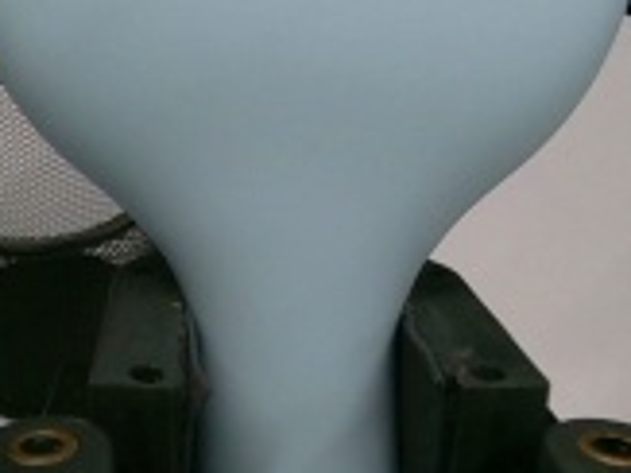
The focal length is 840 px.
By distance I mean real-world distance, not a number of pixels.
Euclidean the spot at (x=536, y=412)–the spot at (x=48, y=17):
0.062 metres
Euclidean the spot at (x=60, y=118)–the spot at (x=423, y=102):
0.039 metres
Euclidean the spot at (x=25, y=203)–the spot at (x=389, y=370):
0.249 metres
the spot at (x=423, y=102) observed depth:
0.088 metres
greater camera distance (the spot at (x=25, y=203), the spot at (x=536, y=412)):
the spot at (x=25, y=203)
